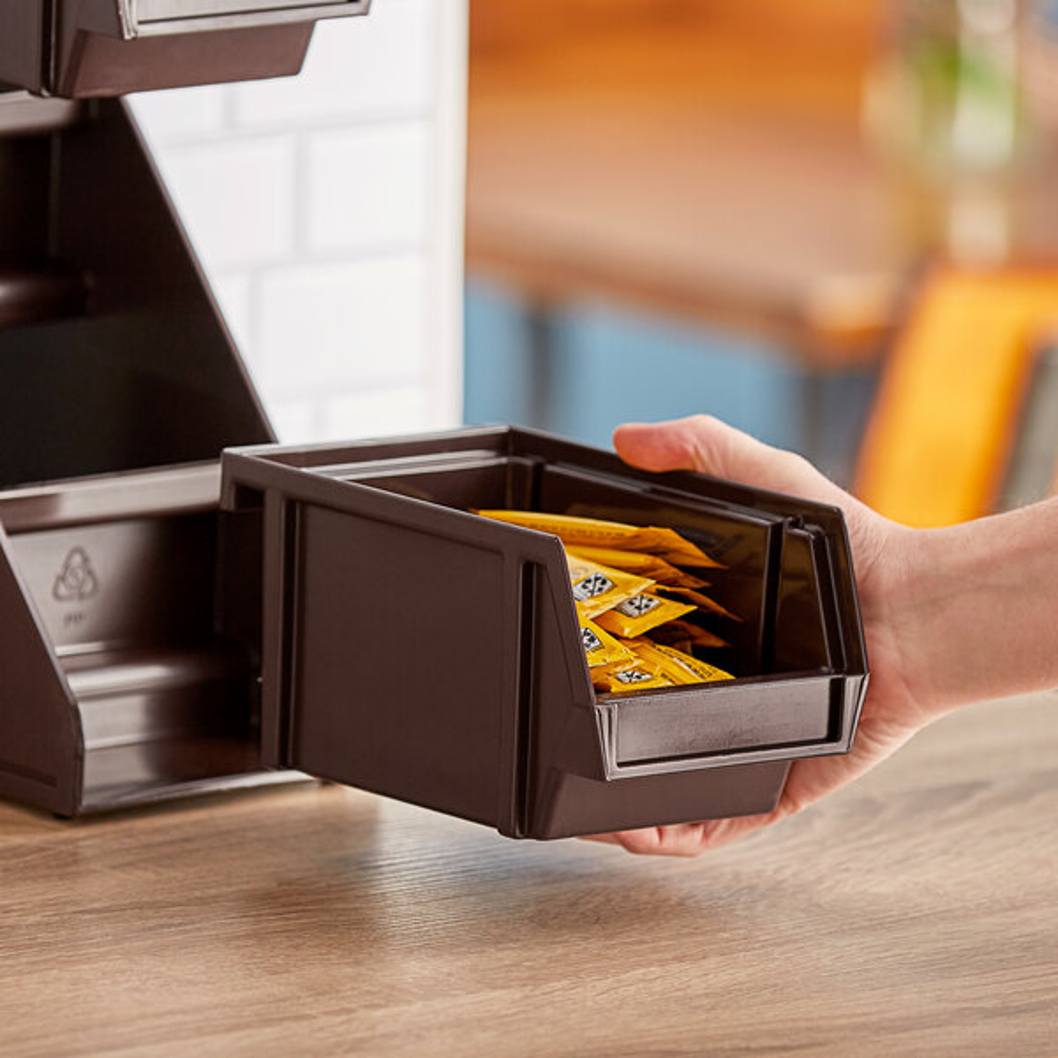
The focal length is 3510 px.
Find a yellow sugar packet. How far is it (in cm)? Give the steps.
Position in the image: (609, 535)
Edge pixels: (476, 512), (718, 563)
Size in the image = √((718 - 476)² + (563 - 512)²) = 247 px
Real size ≈ 10.2 cm
Depth = focal length · real size / size in the image = 3510 · 10.2 / 247 = 144.9 cm
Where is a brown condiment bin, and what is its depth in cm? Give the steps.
Position in the image: (501, 633)
Edge pixels: (226, 581), (861, 692)
Size in the image = √((861 - 226)² + (692 - 581)²) = 645 px
Real size ≈ 25.7 cm
Depth = focal length · real size / size in the image = 3510 · 25.7 / 645 = 139.9 cm
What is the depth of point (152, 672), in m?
1.531
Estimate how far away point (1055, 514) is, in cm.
153.2
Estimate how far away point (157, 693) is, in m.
1.533
